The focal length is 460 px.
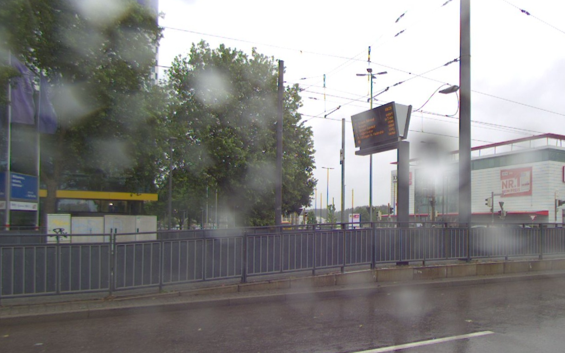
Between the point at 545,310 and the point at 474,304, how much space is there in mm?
3095

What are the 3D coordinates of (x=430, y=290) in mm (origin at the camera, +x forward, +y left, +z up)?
(9482, -3224, -2383)

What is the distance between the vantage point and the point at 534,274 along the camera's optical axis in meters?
10.7

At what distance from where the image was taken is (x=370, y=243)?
9.37 metres

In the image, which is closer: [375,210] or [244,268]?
[244,268]

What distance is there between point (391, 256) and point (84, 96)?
27.6 metres

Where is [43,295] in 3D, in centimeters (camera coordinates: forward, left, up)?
(707, 351, -170)

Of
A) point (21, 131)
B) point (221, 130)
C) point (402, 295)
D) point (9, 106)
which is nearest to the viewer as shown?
point (402, 295)

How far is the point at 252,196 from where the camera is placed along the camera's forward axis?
38663 mm

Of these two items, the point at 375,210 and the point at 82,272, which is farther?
the point at 375,210

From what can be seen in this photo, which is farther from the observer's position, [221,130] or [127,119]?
[221,130]

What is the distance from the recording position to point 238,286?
8029 mm

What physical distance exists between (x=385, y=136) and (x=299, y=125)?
3259 cm

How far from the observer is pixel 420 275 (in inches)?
378

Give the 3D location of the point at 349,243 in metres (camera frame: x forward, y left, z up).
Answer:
(9.21, -1.39, -1.32)

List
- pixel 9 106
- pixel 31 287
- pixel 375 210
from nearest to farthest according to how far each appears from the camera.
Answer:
1. pixel 31 287
2. pixel 9 106
3. pixel 375 210

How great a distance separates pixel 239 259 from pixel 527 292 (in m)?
8.13

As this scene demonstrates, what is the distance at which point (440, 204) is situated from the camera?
26.8 meters

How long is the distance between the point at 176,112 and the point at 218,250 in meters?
34.5

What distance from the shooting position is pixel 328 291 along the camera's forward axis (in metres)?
8.15

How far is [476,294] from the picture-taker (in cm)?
1039

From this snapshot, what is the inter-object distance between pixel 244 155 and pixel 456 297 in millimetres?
31062

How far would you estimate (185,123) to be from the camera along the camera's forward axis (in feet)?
132
